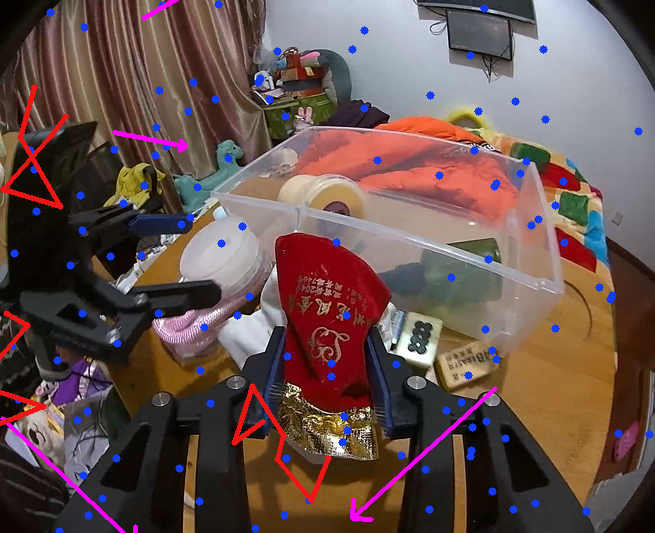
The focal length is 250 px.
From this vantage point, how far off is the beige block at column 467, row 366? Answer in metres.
0.131
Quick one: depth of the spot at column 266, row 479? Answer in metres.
0.114
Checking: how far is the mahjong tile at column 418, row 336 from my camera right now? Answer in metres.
0.146
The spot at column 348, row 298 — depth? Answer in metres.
0.102
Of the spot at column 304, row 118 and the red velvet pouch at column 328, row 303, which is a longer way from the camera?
spot at column 304, row 118
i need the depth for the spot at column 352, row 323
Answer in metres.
0.101
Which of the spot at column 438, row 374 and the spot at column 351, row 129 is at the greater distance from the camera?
spot at column 351, row 129
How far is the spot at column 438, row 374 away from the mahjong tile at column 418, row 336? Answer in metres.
0.031
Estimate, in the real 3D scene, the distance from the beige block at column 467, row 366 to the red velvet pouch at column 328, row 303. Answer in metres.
0.103
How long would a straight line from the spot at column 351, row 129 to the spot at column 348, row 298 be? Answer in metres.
0.225
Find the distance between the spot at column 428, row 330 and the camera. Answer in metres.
0.147
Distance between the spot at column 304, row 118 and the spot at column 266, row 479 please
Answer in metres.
1.272
